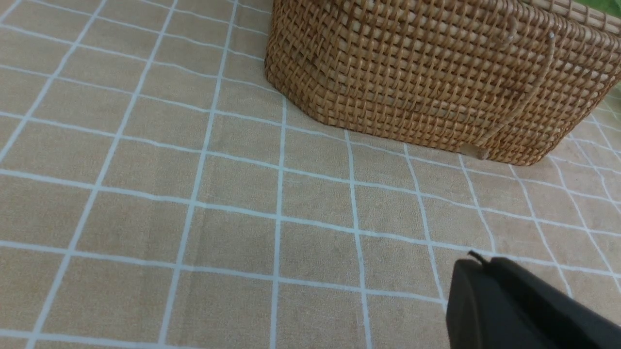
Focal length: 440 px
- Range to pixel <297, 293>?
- 21.5 cm.
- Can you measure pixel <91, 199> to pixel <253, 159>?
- 9.1 cm.
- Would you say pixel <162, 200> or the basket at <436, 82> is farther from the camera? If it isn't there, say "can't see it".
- The basket at <436, 82>.
